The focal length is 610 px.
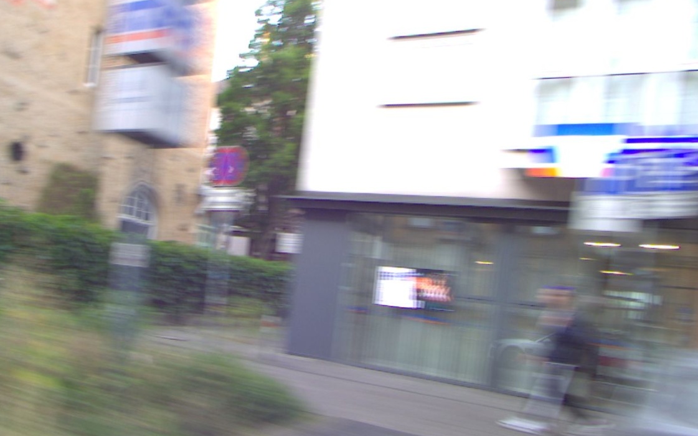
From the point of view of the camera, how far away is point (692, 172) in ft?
22.3

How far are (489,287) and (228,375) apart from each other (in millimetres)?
5776

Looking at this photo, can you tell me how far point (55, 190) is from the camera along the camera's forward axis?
15.5m

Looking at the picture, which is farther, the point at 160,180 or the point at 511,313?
the point at 160,180

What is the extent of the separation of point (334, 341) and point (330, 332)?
0.55 feet

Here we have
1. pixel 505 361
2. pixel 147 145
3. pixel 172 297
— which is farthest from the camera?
pixel 172 297

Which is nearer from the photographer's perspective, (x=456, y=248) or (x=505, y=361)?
(x=505, y=361)

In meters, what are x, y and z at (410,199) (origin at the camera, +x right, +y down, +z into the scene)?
(1.07, -0.30, 11.57)

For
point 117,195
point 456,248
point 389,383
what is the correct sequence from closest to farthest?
point 389,383
point 456,248
point 117,195

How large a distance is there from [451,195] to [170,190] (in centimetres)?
1106

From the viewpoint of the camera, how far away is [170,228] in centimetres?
1943

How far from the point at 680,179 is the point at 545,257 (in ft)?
13.6

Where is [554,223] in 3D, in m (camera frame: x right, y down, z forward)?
(3.28, 0.12, 10.57)

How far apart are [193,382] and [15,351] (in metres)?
2.04

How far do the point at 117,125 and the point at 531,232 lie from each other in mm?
7549

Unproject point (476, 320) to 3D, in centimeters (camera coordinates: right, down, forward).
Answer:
(223, 176, 1112)

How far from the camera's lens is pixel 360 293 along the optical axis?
1474 centimetres

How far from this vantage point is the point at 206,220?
21.7 m

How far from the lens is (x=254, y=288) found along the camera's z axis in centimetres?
1928

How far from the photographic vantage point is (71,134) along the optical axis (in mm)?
16130

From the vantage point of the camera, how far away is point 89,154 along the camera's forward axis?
16.8m

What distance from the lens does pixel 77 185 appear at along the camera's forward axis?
53.0 feet

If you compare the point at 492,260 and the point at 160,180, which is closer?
the point at 492,260
